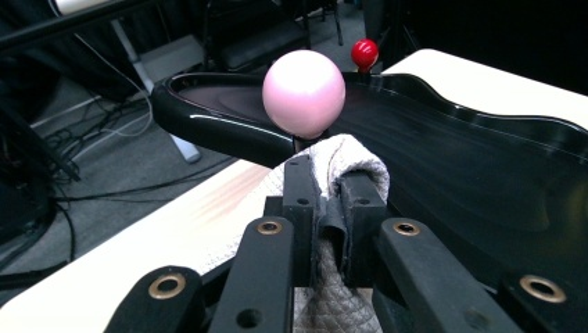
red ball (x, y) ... (364,52)
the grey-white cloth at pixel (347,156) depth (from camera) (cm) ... 10.1
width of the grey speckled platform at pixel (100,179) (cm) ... Not in view.
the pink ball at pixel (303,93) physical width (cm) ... 2.9
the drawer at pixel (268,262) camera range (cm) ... No drawer in view.
